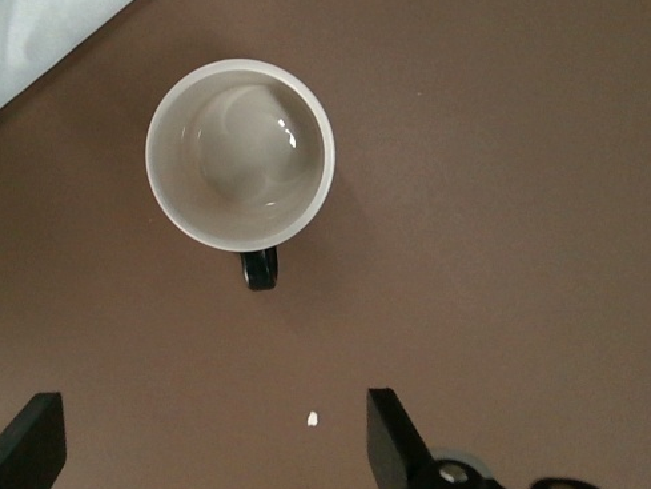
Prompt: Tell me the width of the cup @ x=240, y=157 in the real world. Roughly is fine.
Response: About 0.10 meters across.

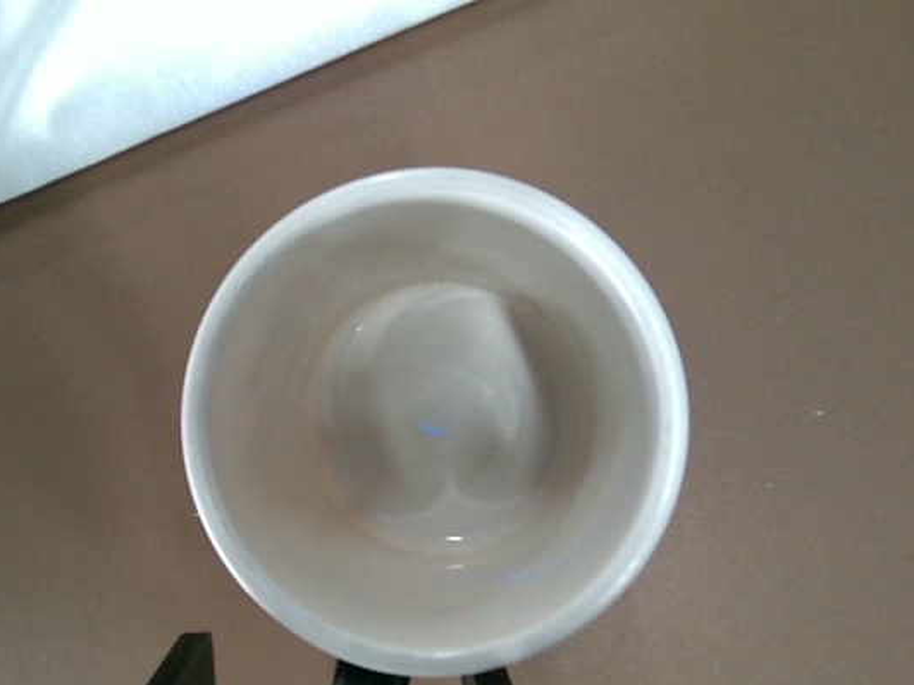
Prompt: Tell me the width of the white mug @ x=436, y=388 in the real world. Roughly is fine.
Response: About 0.09 meters across.

